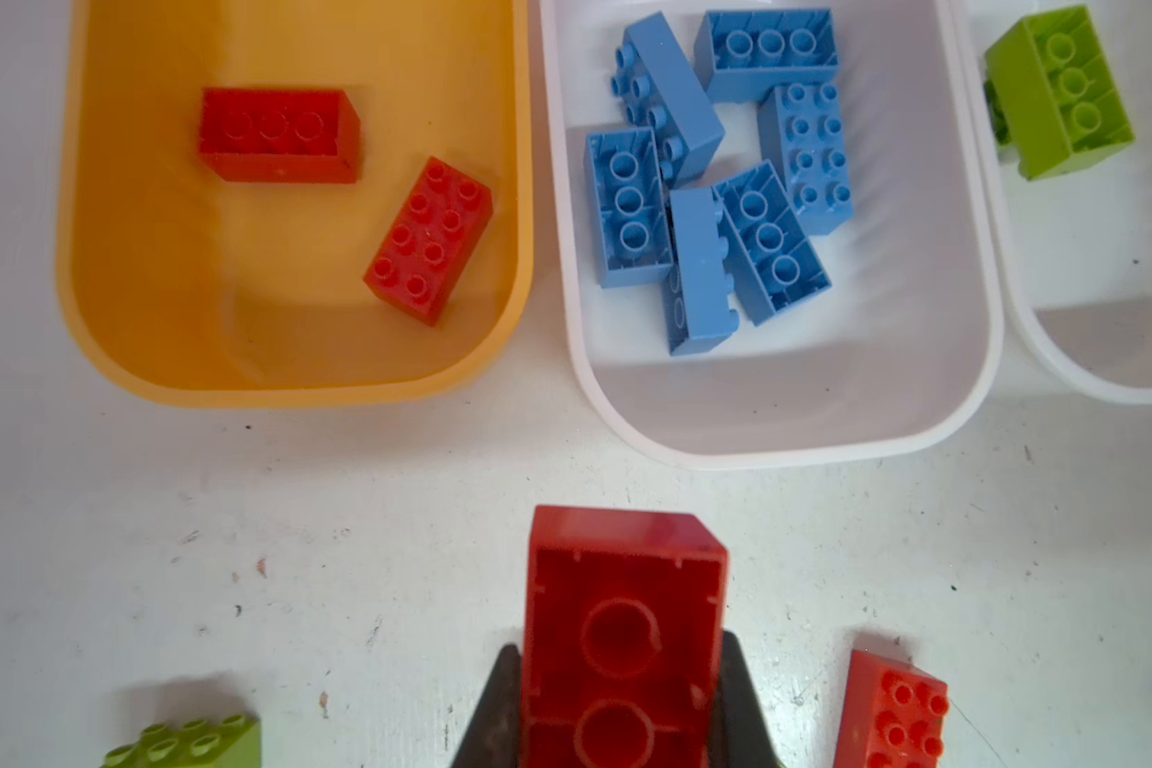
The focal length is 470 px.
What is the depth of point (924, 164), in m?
0.196
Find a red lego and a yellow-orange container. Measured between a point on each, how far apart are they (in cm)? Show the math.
Red lego: at (624, 636), depth ~ 7.7 cm
Yellow-orange container: at (104, 217), depth ~ 17.3 cm
Offset in the image plane ~ 20.6 cm
Depth offset = 17.3 - 7.7 = 9.6 cm
Distance = sqrt(offset in the image plane**2 + depth offset**2) = sqrt(20.6**2 + 9.6**2) = 22.7 cm
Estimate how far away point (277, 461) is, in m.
0.220
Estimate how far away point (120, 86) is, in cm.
18.1
